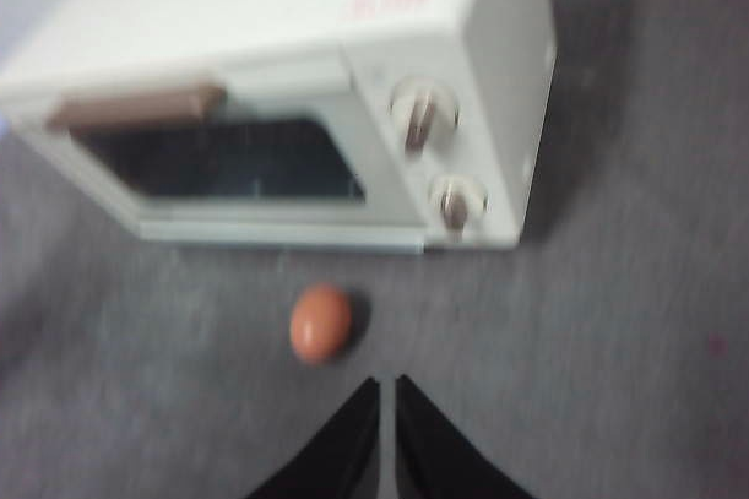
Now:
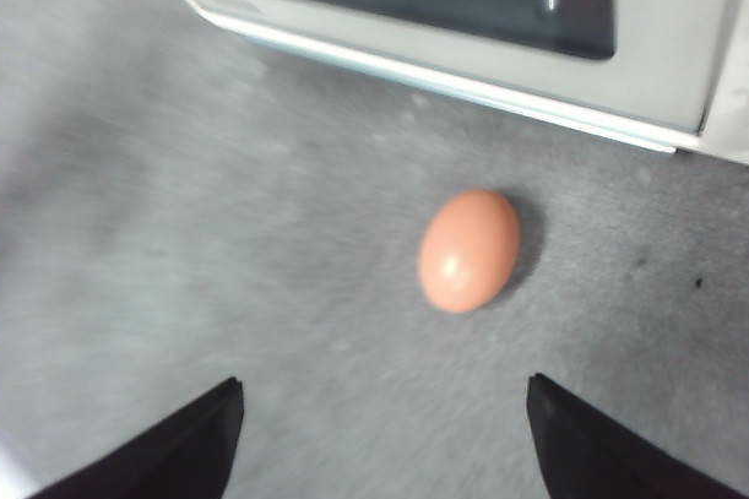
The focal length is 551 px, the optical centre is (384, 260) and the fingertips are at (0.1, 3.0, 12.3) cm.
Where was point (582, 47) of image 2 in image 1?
[349, 197]
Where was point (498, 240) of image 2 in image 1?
[337, 313]
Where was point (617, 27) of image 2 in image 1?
[360, 181]
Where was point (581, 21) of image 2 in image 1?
[342, 183]
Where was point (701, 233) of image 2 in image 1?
[453, 288]
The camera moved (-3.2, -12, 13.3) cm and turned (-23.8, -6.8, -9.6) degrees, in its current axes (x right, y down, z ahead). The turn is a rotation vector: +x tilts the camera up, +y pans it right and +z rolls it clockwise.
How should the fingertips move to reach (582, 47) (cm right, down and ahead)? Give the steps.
Same point in image 1: (349, 197)
Lens distortion: small
Corrected for the turn = (349, 197) rotated by (23.8, 6.8, 9.6) degrees = (449, -62)
Disparity in x = 449 - 582 = -133 px
Pixels from centre = 449 - 384 = 65 px
Depth = (focal length * move right - pixels from centre * move ahead) / disparity = (551 * (-3.2) - 65 * 13.3) / (-133) = (-1763.2 - 864.5) / (-133) = -2627.7 / (-133) = 19.8 cm
Right of the camera = (x - centre x) * depth / focal length = (582 - 384) * 19.8 / 551 = 7.1 cm
Down from the camera = (y - centre y) * depth / focal length = (47 - 260) * 19.8 / 551 = -7.7 cm
Offset = (right, down, depth) - fingertips = (7.1, -7.7, 19.8) - (0.1, 3.0, 12.3) = (7.0, -10.7, 7.5) cm
Between the fingers? no
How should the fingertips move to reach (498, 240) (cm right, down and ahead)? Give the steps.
Same point in image 1: (337, 313)
Lens distortion: small
Corrected for the turn = (337, 313) rotated by (23.8, 6.8, 9.6) degrees = (414, 75)
Disparity in y = 75 - 240 = -165 px
Pixels from centre = 75 - 260 = -185 px
Depth = (focal length * move down - pixels from centre * move ahead) / disparity = (551 * (-12) - (-185) * 13.3) / (-165) = (-6612 - (-2460.5)) / (-165) = -4151.5 / (-165) = 25.2 cm
Right of the camera = (x - centre x) * depth / focal length = (498 - 384) * 25.2 / 551 = 5.2 cm
Down from the camera = (y - centre y) * depth / focal length = (240 - 260) * 25.2 / 551 = -0.9 cm
Offset = (right, down, depth) - fingertips = (5.2, -0.9, 25.2) - (0.1, 3.0, 12.3) = (5.1, -3.9, 12.9) cm
Between the fingers? no
